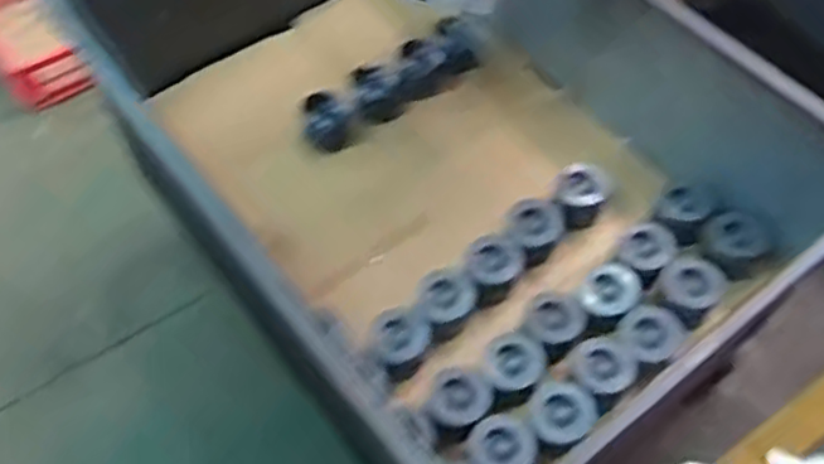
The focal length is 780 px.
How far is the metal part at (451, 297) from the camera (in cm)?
124.3
